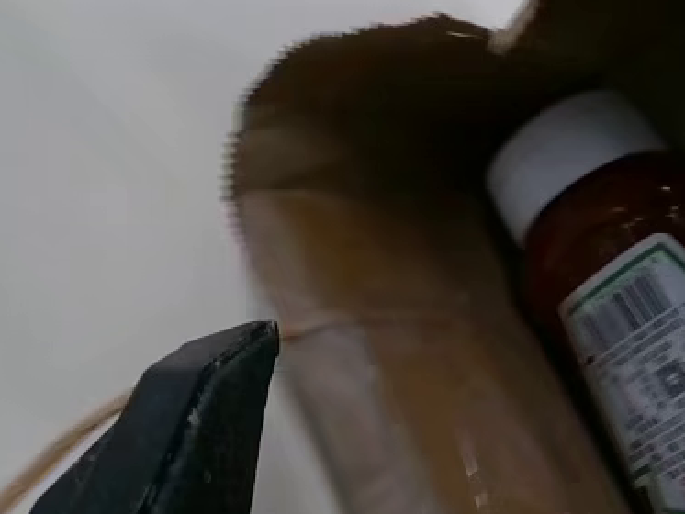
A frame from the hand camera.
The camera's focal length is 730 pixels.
**Question:** Camera-to-pixel [551, 180] range? Use cm.
**Answer:** 15.0cm

**Question:** How far away from the viewer does pixel [617, 402] sit? Use cm.
**Answer:** 13.7cm

**Question:** What depth would a depth sensor at the camera report for pixel [654, 432]? Use cm.
**Answer:** 13.1cm

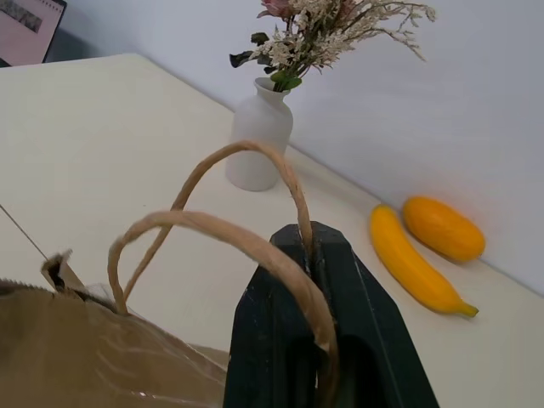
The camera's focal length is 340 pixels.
**Question:** Camera-to-pixel [206, 77] range? Use cm.
**Answer:** 66.9cm

**Question:** How far away from the viewer does pixel [270, 99] sit? Use cm.
**Answer:** 40.1cm

**Question:** What depth would a depth sensor at the camera report for pixel [324, 236]? Use cm.
**Answer:** 7.9cm

